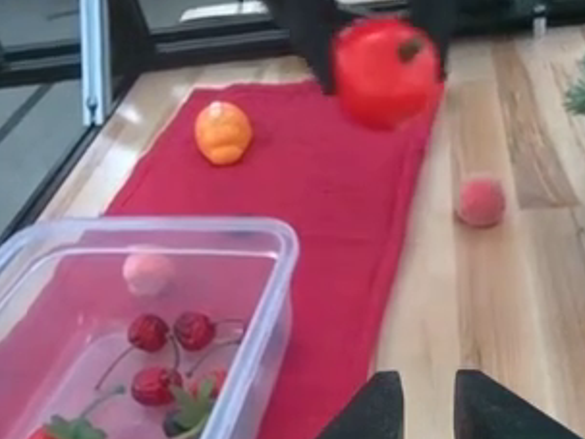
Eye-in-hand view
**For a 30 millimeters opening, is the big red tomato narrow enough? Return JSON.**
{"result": false}

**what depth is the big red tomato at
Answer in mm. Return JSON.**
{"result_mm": 300}

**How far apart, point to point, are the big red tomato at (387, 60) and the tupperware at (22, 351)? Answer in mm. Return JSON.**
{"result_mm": 245}

